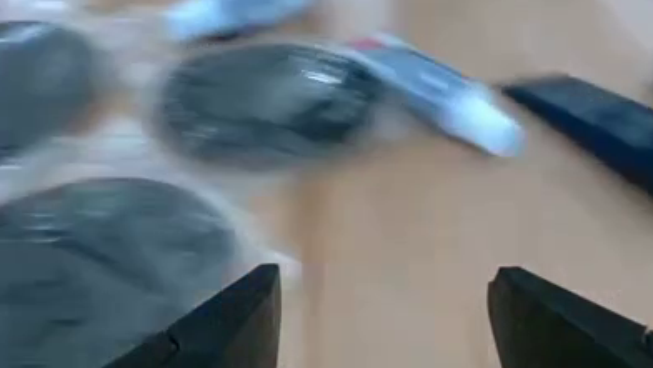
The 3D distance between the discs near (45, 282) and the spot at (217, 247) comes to 2.0 inches.
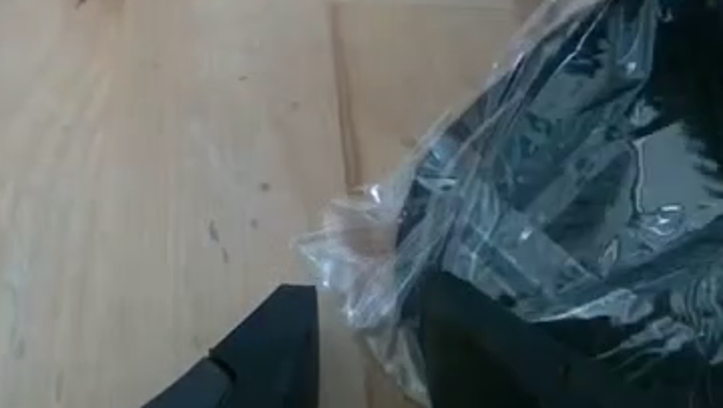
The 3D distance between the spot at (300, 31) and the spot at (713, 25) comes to 2.9 inches.
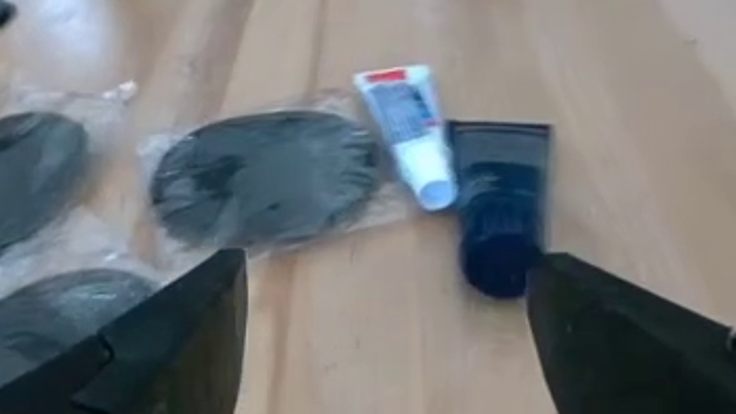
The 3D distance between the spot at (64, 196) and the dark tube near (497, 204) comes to 7.2 inches.
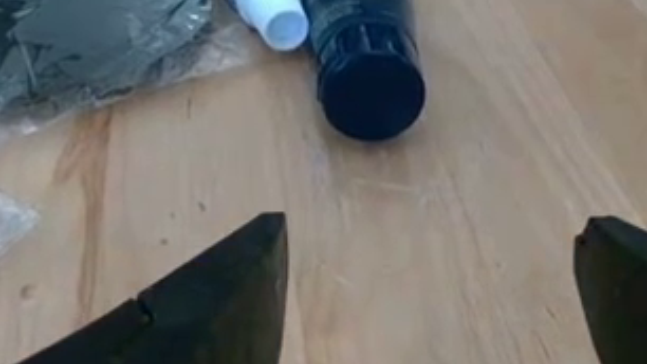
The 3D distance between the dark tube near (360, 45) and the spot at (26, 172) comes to 3.8 inches.
